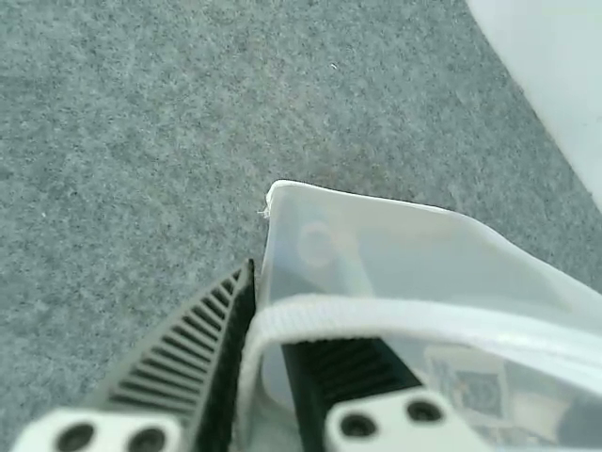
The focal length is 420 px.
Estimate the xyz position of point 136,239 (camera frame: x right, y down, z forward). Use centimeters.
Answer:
(-9.3, 0.5, 24.3)

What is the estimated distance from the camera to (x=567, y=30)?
32.0 cm

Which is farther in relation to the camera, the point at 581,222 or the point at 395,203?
the point at 581,222

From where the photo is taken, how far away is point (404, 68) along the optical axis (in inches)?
12.45

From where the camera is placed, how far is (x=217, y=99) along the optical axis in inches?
10.43

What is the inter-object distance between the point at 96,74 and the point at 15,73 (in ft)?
0.131

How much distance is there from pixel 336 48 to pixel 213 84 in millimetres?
93

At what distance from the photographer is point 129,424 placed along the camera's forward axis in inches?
2.87

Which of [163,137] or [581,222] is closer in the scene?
[163,137]

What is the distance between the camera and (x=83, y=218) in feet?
0.767

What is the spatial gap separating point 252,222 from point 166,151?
6.7 centimetres

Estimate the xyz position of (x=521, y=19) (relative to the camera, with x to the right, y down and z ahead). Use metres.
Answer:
(0.174, -0.166, 0.334)

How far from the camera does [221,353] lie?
0.321 feet

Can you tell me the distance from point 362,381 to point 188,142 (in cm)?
20.3

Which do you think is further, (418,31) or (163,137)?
(418,31)

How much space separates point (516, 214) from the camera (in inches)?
13.61

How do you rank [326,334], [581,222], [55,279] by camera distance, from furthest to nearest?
1. [581,222]
2. [55,279]
3. [326,334]

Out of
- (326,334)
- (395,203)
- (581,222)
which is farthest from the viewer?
(581,222)

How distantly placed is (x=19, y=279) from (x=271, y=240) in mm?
136

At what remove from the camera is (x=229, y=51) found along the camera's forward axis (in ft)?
0.884

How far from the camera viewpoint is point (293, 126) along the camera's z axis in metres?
0.282

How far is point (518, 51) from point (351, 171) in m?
0.185

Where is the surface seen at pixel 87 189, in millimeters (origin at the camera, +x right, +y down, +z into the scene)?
(-117, -23, 236)
